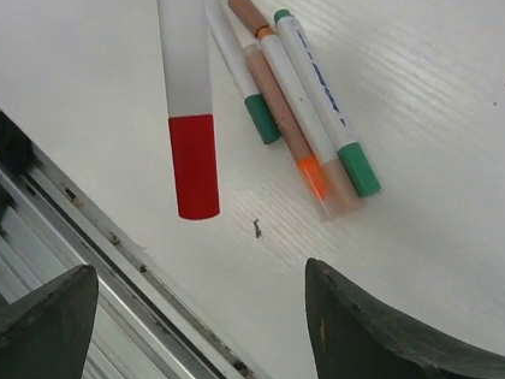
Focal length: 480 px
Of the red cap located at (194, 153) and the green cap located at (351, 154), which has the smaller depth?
The red cap.
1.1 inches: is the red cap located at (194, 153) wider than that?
No.
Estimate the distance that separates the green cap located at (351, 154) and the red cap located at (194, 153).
6.1 inches.
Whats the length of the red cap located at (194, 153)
1.1 inches.
